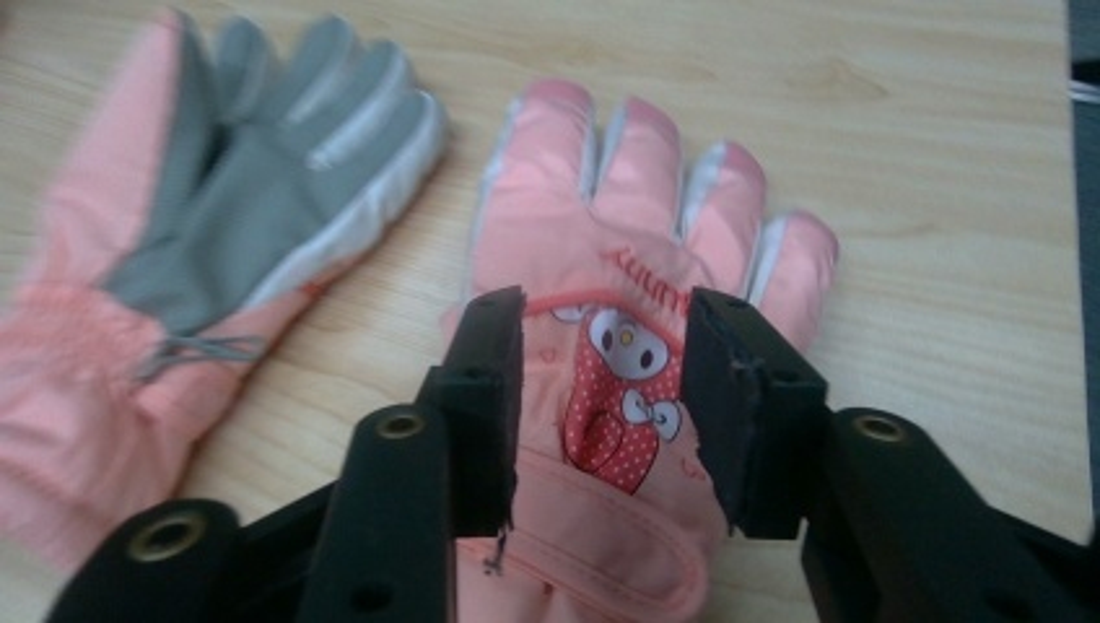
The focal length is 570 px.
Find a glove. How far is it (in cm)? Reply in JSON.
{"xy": [239, 177], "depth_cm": 19.1}
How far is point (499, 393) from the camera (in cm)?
7.4
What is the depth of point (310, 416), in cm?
18.5
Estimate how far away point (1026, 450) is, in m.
0.155
